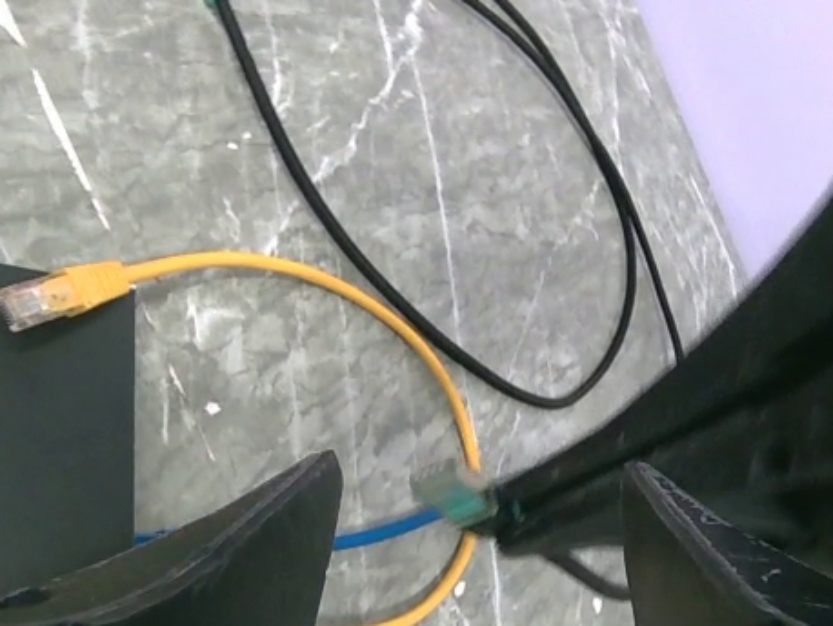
In the pointing direction, the distance still to close between the jaws and the yellow plug is 7.2 cm.
Centering the tool tip on the yellow plug calls for a sideways translation of 12.2 cm to the left.
